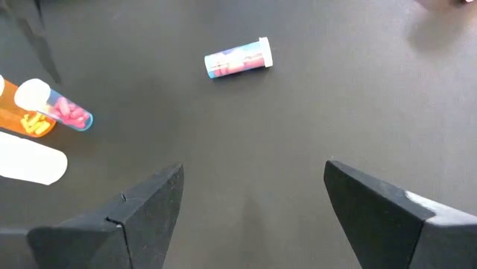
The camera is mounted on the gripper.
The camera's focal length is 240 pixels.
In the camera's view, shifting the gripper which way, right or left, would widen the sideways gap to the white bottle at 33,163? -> right
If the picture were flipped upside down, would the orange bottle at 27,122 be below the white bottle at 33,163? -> yes
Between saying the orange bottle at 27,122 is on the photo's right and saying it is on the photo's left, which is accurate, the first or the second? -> the second
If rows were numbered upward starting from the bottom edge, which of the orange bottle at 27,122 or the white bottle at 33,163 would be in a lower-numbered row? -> the white bottle
